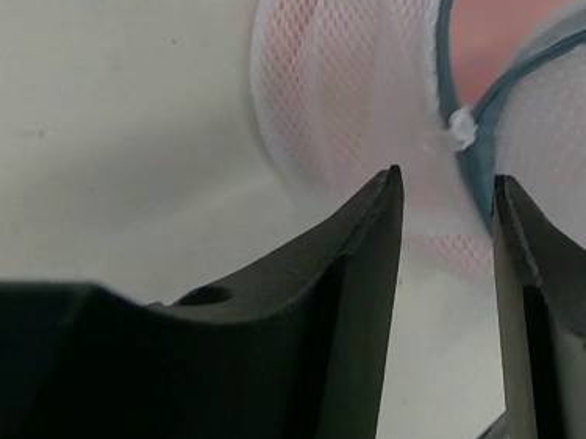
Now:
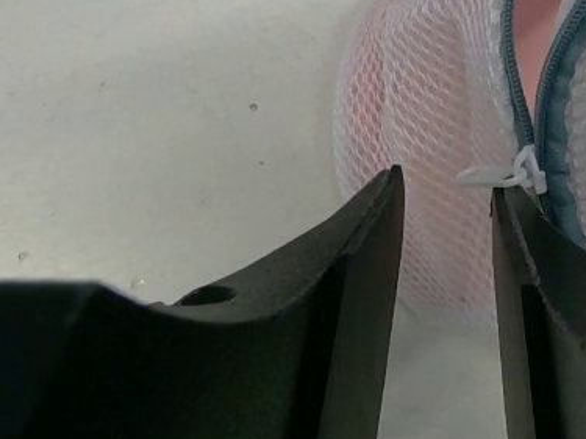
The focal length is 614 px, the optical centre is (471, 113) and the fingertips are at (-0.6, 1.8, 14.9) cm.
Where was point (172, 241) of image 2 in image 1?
[83, 100]
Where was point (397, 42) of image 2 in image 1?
out of view
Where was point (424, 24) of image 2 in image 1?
out of view
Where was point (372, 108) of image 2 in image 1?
[295, 27]
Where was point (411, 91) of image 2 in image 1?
[338, 31]
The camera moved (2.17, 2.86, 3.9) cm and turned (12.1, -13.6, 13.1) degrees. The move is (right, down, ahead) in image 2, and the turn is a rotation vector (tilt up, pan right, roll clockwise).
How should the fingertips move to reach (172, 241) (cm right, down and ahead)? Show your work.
Same point in image 1: (83, 100)
Lens distortion: small
Corrected for the turn = (83, 100) rotated by (-12.1, 13.6, -13.1) degrees = (275, 291)
Shift in x = 275 - 172 = 103 px
Pixels from centre = 275 - 471 = -196 px
Depth = (focal length * move right - pixels from centre * move ahead) / shift = (614 * 2.17 - (-196) * 3.9) / 103 = (1332.38 - (-764.4)) / 103 = 2096.78 / 103 = 20.4 cm
Right of the camera = (x - centre x) * depth / focal length = (172 - 471) * 20.4 / 614 = -9.9 cm
Down from the camera = (y - centre y) * depth / focal length = (241 - 113) * 20.4 / 614 = 4.3 cm
Offset = (right, down, depth) - fingertips = (-9.9, 4.3, 20.4) - (-0.6, 1.8, 14.9) = (-9.3, 2.5, 5.5) cm
Would closing now pinch that exact spot? no
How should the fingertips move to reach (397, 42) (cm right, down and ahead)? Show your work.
Same point in image 1: out of view, so can't triangulate
Depth by eye: about 18.9 cm
Right of the camera = (x - centre x) * depth / focal length = (397 - 471) * 18.9 / 614 = -2.3 cm
Down from the camera = (y - centre y) * depth / focal length = (42 - 113) * 18.9 / 614 = -2.2 cm
Offset = (right, down, depth) - fingertips = (-2.3, -2.2, 18.9) - (-0.6, 1.8, 14.9) = (-1.7, -4.0, 4.0) cm
Would closing now pinch that exact spot? no
